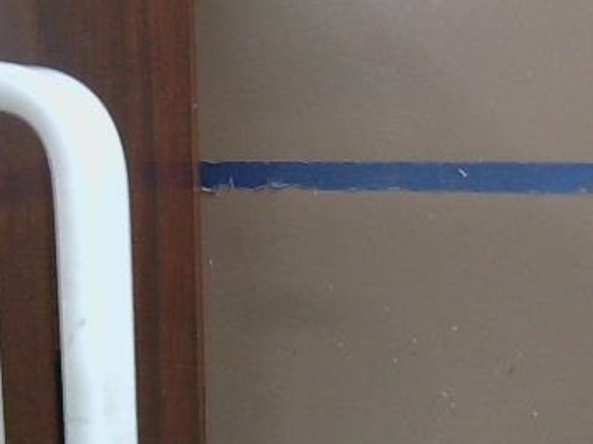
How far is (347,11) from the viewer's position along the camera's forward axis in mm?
269

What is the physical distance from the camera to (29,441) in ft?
0.52

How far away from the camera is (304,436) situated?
0.29m

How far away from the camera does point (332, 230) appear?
0.912ft

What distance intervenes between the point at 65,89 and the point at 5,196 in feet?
0.14

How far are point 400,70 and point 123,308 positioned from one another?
0.17 metres

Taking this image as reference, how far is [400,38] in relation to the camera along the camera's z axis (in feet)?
0.87

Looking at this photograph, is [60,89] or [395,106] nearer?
[60,89]

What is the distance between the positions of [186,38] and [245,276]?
0.09m

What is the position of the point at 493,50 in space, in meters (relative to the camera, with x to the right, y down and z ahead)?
(0.063, -0.055, 0.261)

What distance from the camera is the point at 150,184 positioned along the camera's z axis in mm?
234

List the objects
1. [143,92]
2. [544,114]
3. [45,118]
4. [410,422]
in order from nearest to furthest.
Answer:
[45,118], [143,92], [544,114], [410,422]

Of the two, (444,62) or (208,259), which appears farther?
(208,259)

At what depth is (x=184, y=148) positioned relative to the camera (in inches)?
10.35

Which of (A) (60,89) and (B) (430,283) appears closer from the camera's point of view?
(A) (60,89)

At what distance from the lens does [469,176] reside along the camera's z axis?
267 millimetres

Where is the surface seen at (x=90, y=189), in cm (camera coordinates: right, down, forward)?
(-3.2, -0.5, 11.9)

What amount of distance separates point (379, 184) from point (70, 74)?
0.12 metres

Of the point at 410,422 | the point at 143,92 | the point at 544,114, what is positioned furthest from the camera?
the point at 410,422

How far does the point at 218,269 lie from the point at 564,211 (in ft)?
0.39

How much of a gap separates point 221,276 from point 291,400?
0.05 meters

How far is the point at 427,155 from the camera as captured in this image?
269 mm

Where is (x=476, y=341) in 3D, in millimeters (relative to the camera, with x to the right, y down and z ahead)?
(60, 40, 272)
